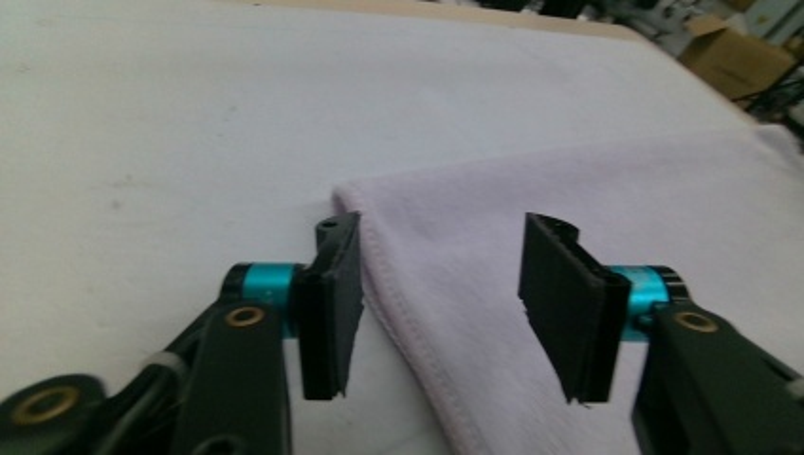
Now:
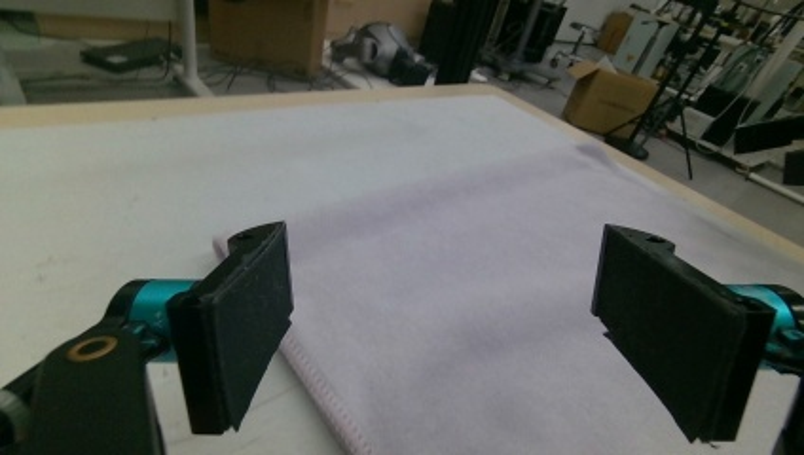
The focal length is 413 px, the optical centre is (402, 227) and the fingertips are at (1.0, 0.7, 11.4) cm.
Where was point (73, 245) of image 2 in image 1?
[156, 163]
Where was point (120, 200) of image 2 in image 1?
[214, 109]
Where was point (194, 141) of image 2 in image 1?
[304, 43]
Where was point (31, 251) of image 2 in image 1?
[107, 163]
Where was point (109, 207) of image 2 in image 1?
[200, 117]
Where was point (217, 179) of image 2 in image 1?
[330, 99]
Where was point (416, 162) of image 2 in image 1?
[562, 116]
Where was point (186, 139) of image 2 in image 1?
[295, 39]
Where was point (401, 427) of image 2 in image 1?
out of view
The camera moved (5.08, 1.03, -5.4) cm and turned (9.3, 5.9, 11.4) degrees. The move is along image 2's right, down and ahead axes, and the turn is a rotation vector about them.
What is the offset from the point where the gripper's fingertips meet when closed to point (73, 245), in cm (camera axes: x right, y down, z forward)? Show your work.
Same point in image 1: (156, 163)
Lens distortion: small
With the camera's turn undone = (156, 163) rotated by (-9.3, -5.9, -11.4) degrees = (94, 286)
Parallax in y = 286 - 245 = 41 px
Pixels from centre = 286 - 227 = 59 px
Depth = (focal length * move down - pixels from centre * move ahead) / parallax = (413 * 1.03 - 59 * (-5.4)) / 41 = (425.39 - (-318.6)) / 41 = 743.99 / 41 = 18.1 cm
Right of the camera: about -14.6 cm
Down from the camera: about 0.8 cm
From the fingertips = (right, down, depth) - fingertips = (-14.6, 0.8, 18.1) - (1.0, 0.7, 11.4) = (-15.6, 0.1, 6.7) cm
Between the fingers? no
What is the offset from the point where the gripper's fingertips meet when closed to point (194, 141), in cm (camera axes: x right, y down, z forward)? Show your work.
Same point in image 1: (304, 43)
Lens distortion: small
With the camera's turn undone = (304, 43) rotated by (-9.3, -5.9, -11.4) degrees = (237, 140)
Parallax in x = 237 - 194 = 43 px
Pixels from centre = 237 - 402 = -165 px
Depth = (focal length * move right - pixels from centre * move ahead) / parallax = (413 * 5.08 - (-165) * (-5.4)) / 43 = (2098.04 - 891) / 43 = 1207.04 / 43 = 28.1 cm
Right of the camera: about -14.3 cm
Down from the camera: about -5.9 cm
From the fingertips = (right, down, depth) - fingertips = (-14.3, -5.9, 28.1) - (1.0, 0.7, 11.4) = (-15.3, -6.6, 16.7) cm
Between the fingers? no
